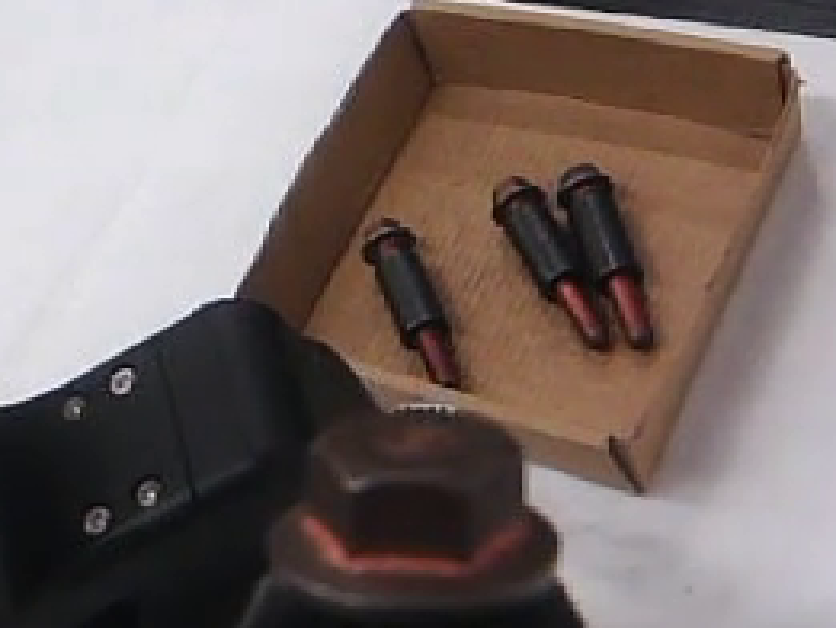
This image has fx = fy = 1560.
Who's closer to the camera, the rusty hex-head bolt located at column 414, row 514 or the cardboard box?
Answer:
the rusty hex-head bolt
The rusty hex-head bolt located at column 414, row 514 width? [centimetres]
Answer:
approx. 1.6 cm
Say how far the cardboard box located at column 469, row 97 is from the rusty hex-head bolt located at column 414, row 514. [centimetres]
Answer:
approx. 52.1 cm
